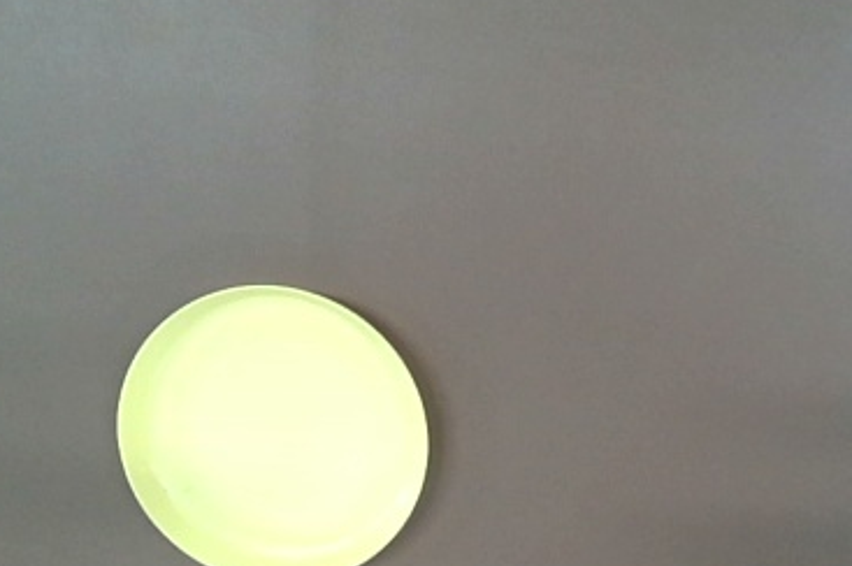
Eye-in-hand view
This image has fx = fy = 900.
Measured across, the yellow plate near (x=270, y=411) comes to 184 mm.
